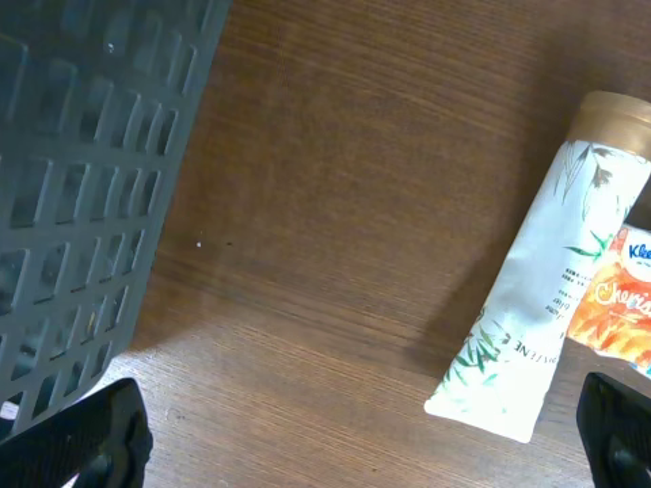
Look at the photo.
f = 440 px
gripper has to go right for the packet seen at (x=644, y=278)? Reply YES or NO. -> YES
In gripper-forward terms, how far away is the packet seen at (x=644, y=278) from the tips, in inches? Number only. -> 5.9
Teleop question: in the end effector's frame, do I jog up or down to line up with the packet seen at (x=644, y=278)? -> down
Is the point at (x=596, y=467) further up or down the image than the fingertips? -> down
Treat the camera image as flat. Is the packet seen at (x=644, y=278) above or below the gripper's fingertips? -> above
